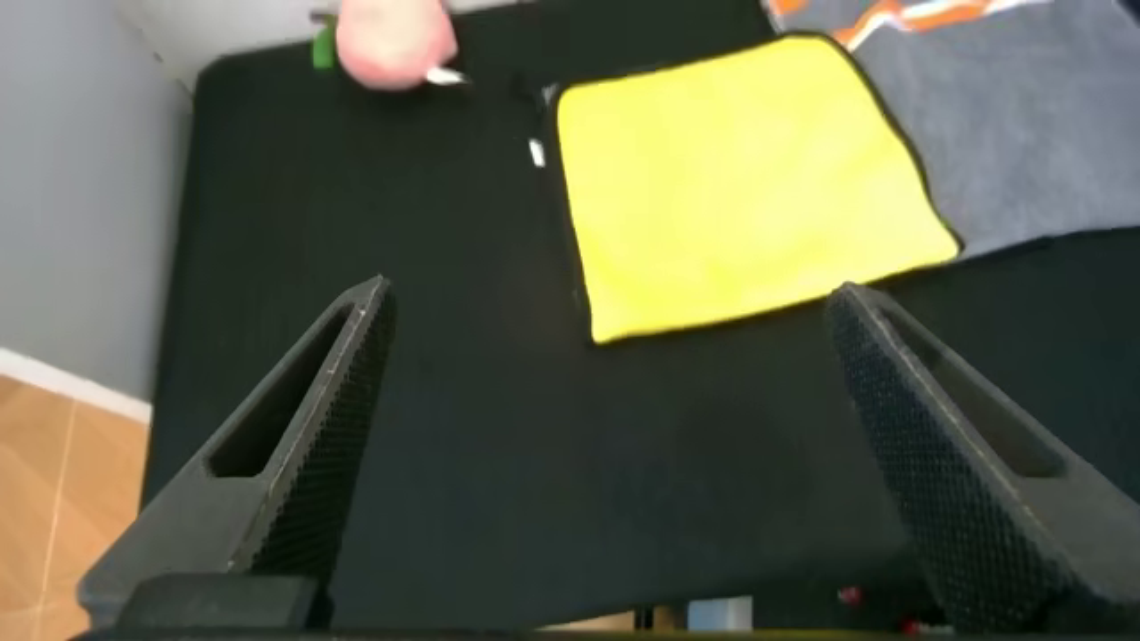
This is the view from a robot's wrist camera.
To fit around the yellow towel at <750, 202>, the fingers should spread 287 millimeters.
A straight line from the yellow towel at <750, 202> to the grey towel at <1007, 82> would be 271 millimeters long.
